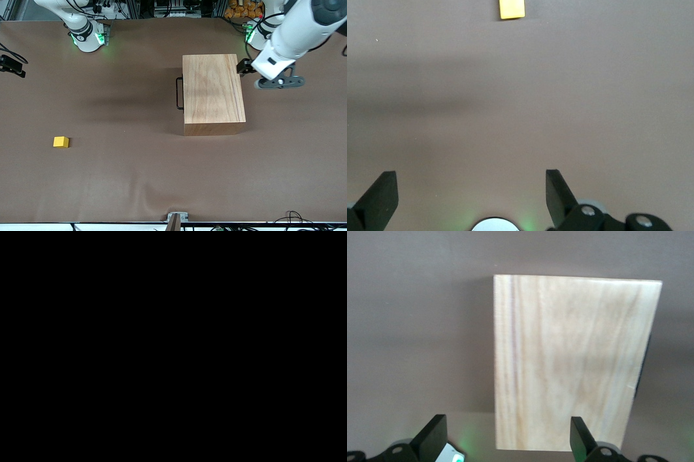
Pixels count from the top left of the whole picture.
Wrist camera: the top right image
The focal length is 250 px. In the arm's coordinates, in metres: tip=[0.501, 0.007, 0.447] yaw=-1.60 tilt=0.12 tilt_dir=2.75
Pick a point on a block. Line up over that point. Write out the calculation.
Block: at (512, 6)
Where the gripper would land: (490, 64)
Offset right in the picture ≈ 0.048 m
Offset up in the picture ≈ 0.131 m
Picture right, in the arm's axes = (cos(yaw), sin(yaw)) = (cos(-1.60), sin(-1.60)) = (-0.029, -1.000)
Picture up, in the arm's axes = (-sin(yaw), cos(yaw)) = (1.000, -0.029)
Move = offset right * picture right + offset up * picture up = 0.048 * (-0.029, -1.000) + 0.131 * (1.000, -0.029) = (0.130, -0.052) m
Target = tip + move = (0.501, 0.007) + (0.130, -0.052) = (0.631, -0.045) m
Length of the move = sqrt(0.130^2 + (-0.052)^2) = 0.140 m
Already lined up (within 0.02 m)? 0.140 >= 0.02, so no
